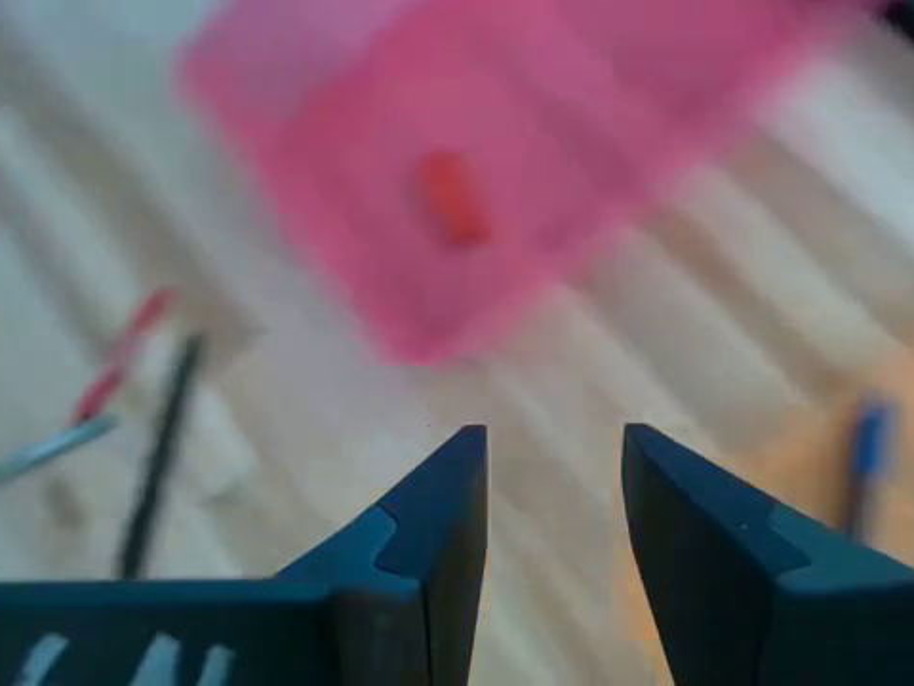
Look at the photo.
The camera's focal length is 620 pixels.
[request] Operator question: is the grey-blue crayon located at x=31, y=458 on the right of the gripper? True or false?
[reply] false
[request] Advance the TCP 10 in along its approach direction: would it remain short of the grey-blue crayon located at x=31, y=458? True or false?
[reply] false
